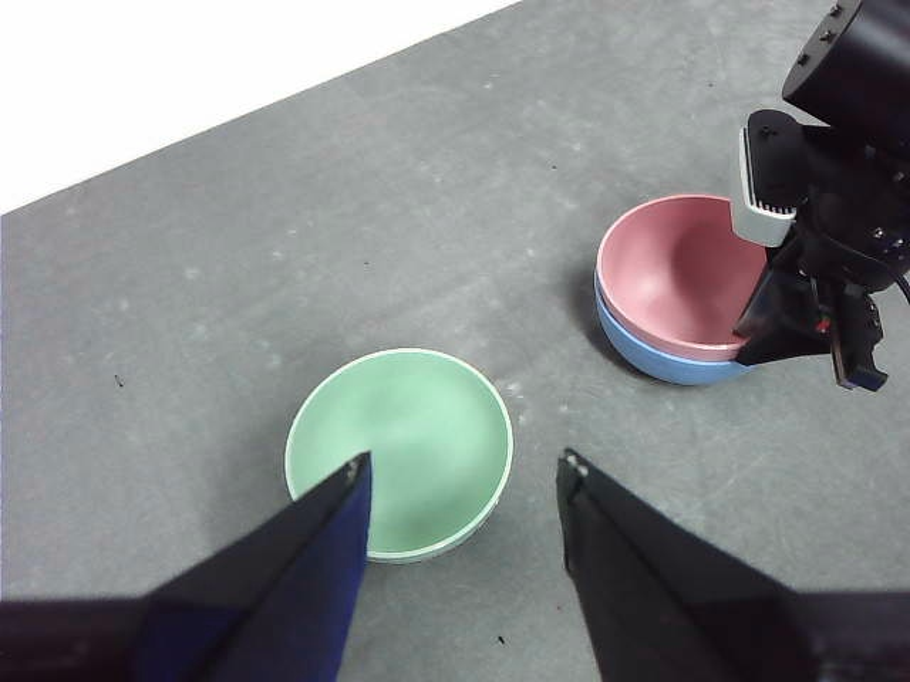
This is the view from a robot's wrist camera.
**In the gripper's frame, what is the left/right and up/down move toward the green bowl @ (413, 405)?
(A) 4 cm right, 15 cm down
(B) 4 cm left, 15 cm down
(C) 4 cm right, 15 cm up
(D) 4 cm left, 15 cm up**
B

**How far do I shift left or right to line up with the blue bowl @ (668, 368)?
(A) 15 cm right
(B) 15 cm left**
A

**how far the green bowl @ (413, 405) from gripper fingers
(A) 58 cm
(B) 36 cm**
B

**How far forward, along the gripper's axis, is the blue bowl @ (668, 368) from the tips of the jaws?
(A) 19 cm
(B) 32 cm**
B

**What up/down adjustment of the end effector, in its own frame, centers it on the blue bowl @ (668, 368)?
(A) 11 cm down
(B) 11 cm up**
A

